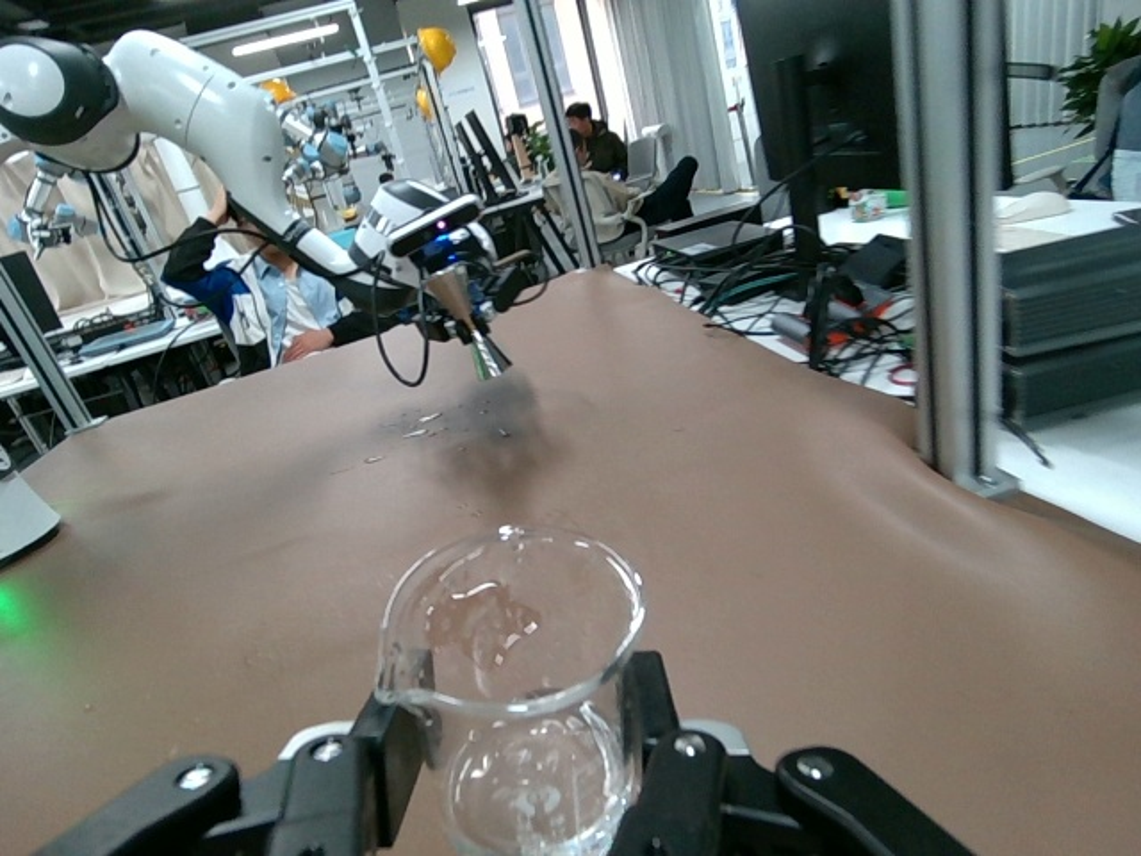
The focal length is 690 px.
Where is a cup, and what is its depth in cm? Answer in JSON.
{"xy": [512, 625], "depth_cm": 15.9}
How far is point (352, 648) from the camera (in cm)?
52.4
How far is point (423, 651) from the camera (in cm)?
14.5
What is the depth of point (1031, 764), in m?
0.315
